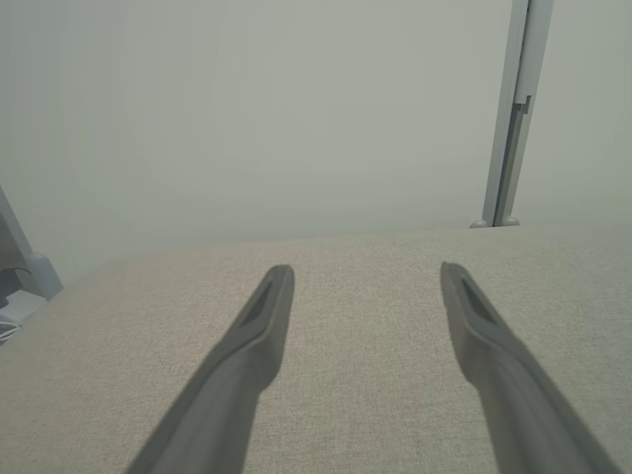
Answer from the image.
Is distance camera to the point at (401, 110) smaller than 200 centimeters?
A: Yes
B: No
A: Yes
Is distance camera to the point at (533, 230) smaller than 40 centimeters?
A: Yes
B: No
B: No
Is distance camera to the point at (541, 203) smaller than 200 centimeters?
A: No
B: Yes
B: Yes
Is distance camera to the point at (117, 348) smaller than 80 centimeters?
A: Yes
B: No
A: Yes
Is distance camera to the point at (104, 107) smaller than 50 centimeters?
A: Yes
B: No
B: No
